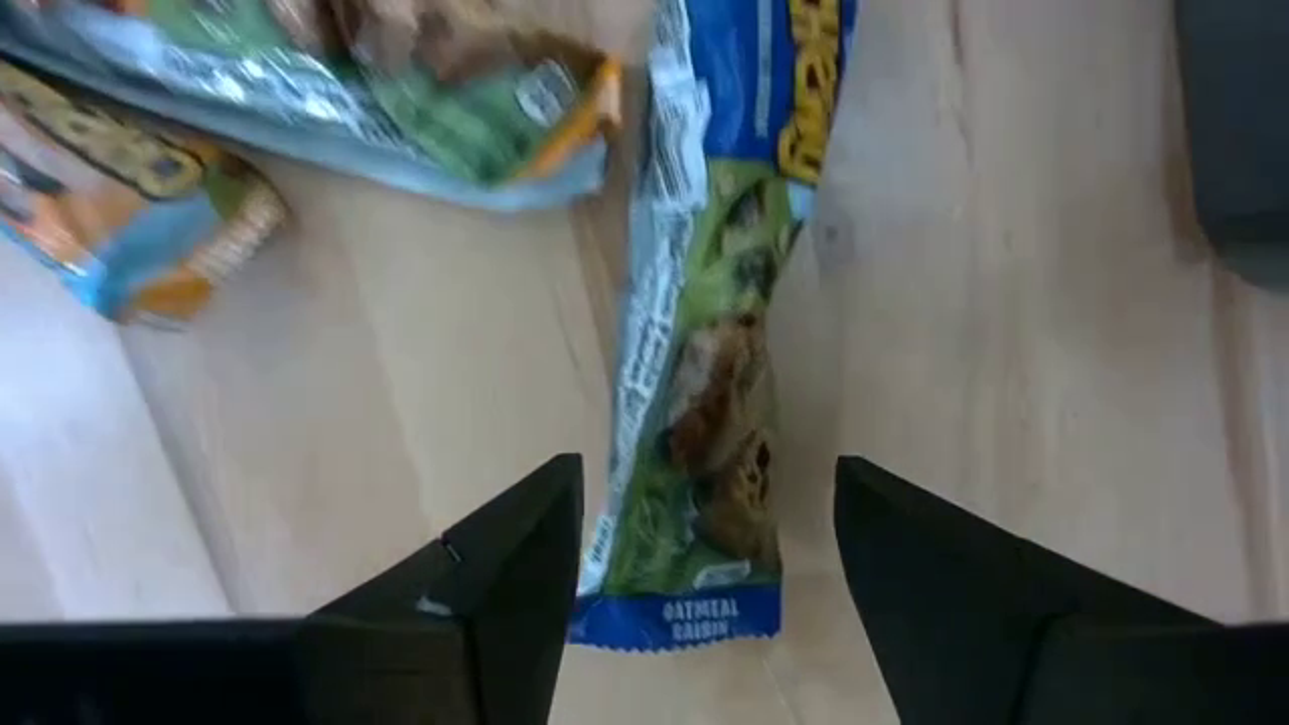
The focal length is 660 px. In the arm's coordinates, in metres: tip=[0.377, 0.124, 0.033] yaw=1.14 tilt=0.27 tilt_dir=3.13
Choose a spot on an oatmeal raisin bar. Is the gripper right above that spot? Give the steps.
Oatmeal raisin bar: at (705, 405)
Where the gripper would land: (710, 480)
Error right in the picture ≈ -0.002 m
Error up in the picture ≈ 0.013 m
Picture right, in the arm's axes = (cos(yaw), sin(yaw)) = (cos(1.14), sin(1.14)) = (0.418, 0.909)
Picture up, in the arm's axes = (-sin(yaw), cos(yaw)) = (-0.909, 0.418)
Move = error right × picture right + error up × picture up = -0.002 × (0.418, 0.909) + 0.013 × (-0.909, 0.418) = (-0.013, 0.004) m
Goal = tip + move = (0.377, 0.124) + (-0.013, 0.004) = (0.364, 0.128) m
Distance to move = √((-0.013)² + 0.004²) = 0.014 m
Lined up (within 0.02 m)? 0.014 < 0.02, so yes
